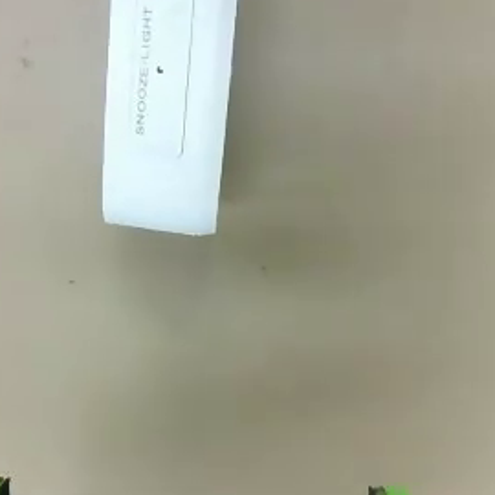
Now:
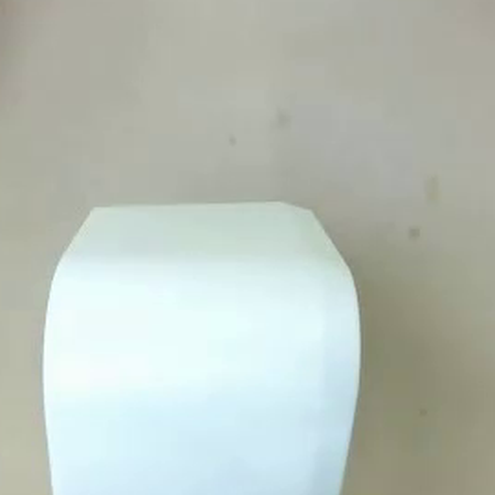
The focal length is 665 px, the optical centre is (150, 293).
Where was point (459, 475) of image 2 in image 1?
[331, 305]
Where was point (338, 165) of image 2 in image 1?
[93, 80]
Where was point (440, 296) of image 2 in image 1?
[238, 155]
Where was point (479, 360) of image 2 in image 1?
[301, 198]
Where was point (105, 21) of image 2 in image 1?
out of view
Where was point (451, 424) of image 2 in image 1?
[302, 263]
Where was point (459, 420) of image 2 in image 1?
[307, 257]
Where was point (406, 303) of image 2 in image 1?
hidden
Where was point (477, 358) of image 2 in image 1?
[298, 197]
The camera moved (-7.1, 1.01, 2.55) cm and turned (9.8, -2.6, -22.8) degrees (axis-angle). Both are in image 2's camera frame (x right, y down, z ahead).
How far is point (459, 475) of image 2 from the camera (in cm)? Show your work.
Match in image 1: (331, 305)
Lens distortion: too large to triangulate
Depth: about 31.9 cm
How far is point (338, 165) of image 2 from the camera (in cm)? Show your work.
Match in image 1: (93, 80)
Lens distortion: too large to triangulate
Depth: about 30.3 cm
